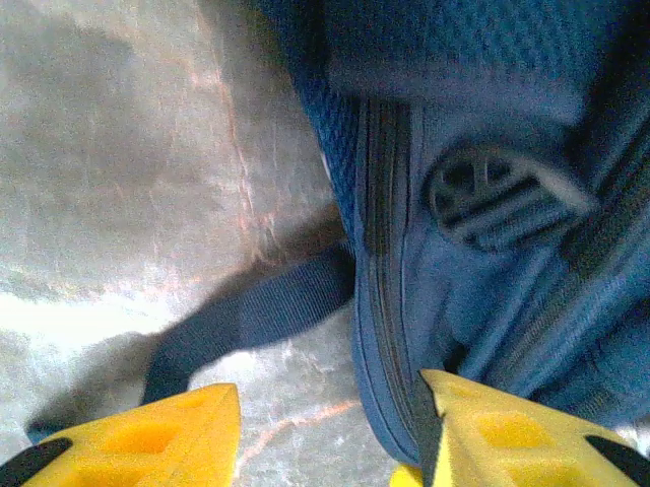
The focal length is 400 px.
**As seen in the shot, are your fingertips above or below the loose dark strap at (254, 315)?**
The fingertips appear below the loose dark strap at (254, 315) in the shot.

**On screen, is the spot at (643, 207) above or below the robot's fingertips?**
The spot at (643, 207) appears above the robot's fingertips in the 2D image.

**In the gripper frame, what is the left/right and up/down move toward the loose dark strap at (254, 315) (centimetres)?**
To center the loose dark strap at (254, 315) on the tool axis, the gripper moves 2.8 cm to the left and 2.1 cm down.

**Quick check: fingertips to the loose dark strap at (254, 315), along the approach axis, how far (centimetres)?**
The loose dark strap at (254, 315) lies ahead of the gripper tips, along the gripper axis, by 5.9 cm.

